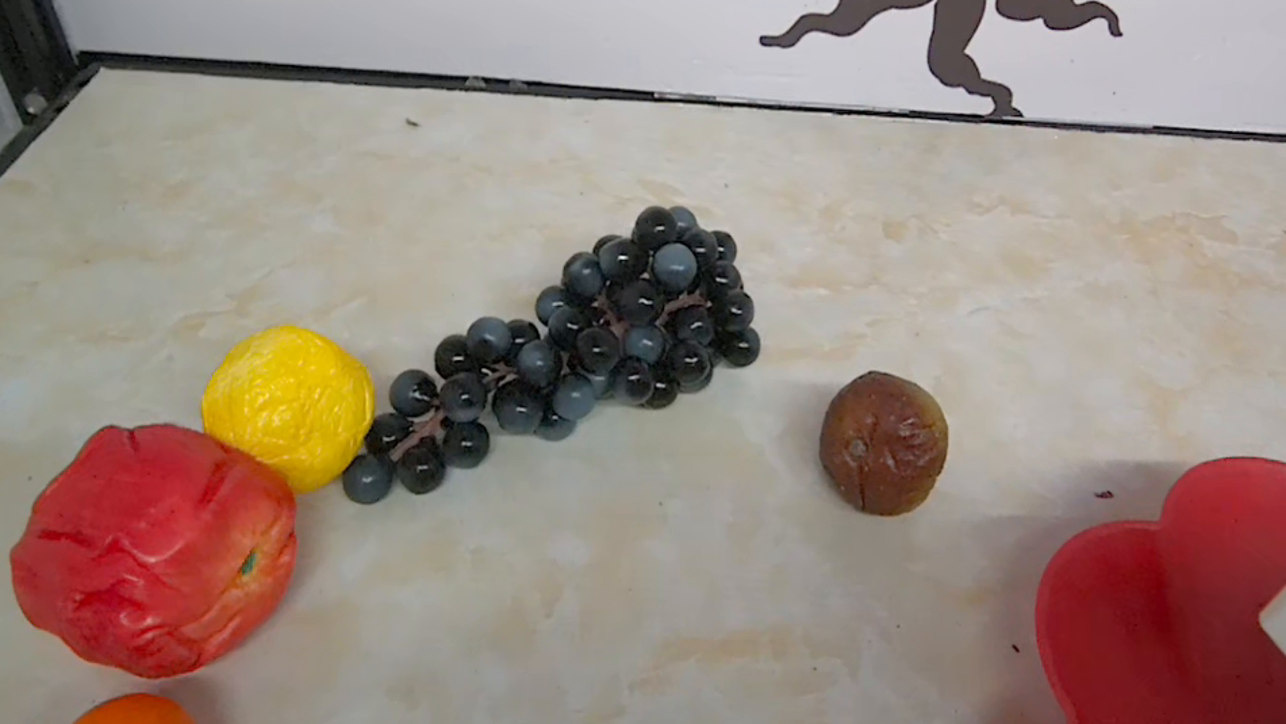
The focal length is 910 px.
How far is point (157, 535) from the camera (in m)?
0.260
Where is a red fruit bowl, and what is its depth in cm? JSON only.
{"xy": [1170, 674], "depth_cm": 31.4}
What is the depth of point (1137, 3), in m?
0.620
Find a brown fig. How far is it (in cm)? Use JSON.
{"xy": [880, 426], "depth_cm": 34.5}
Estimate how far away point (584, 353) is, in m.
0.356
